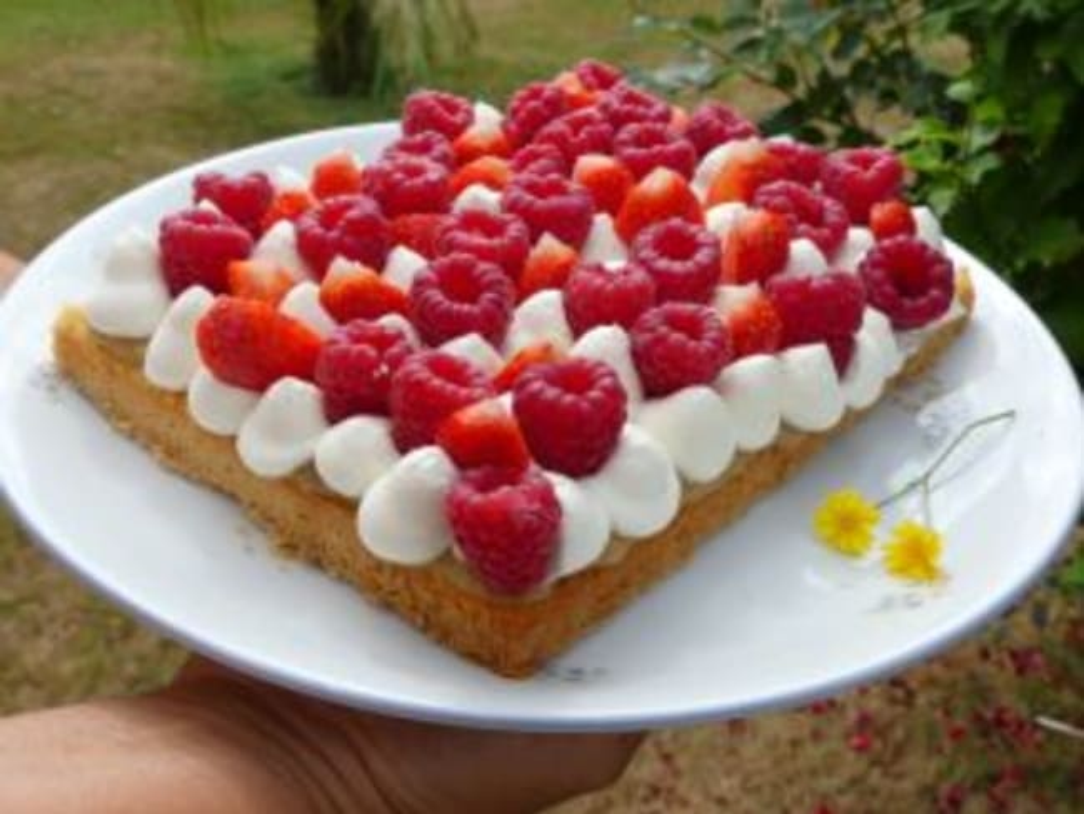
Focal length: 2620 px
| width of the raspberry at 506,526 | 0.019 m. |
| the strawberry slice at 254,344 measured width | 0.016 m. |
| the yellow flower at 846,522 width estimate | 0.013 m. |
